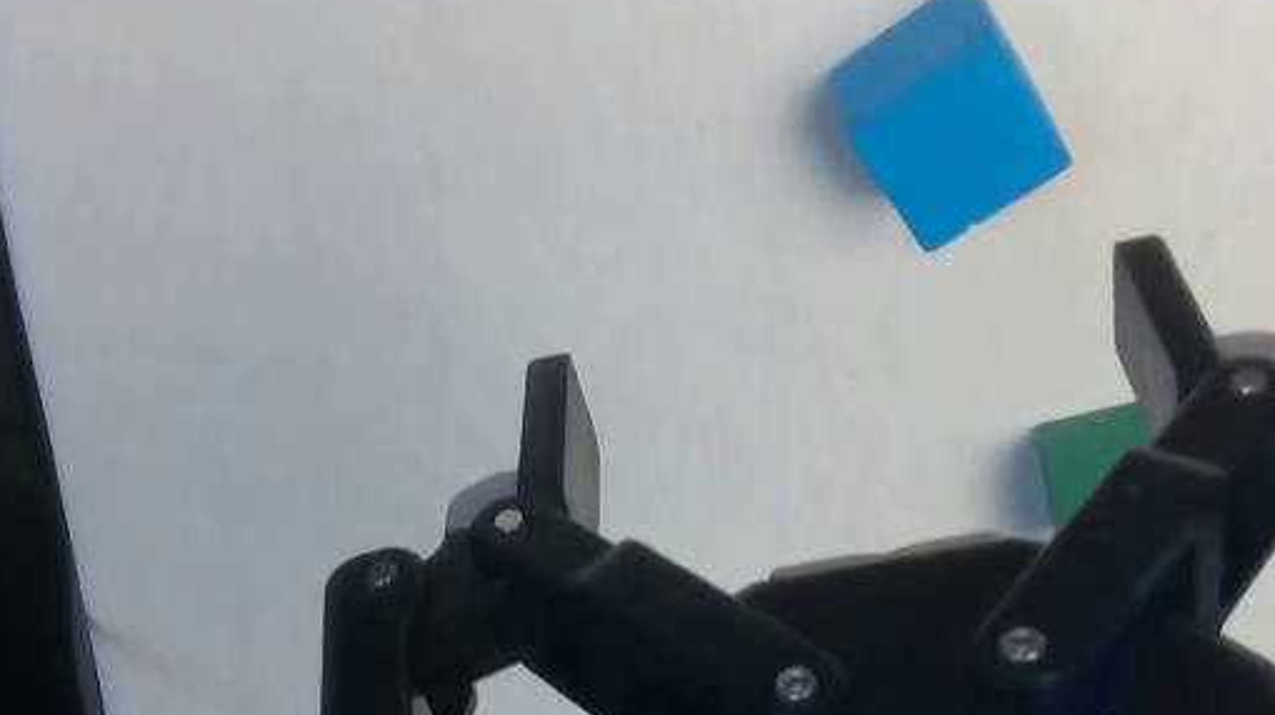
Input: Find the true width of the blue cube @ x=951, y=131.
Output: 50 millimetres
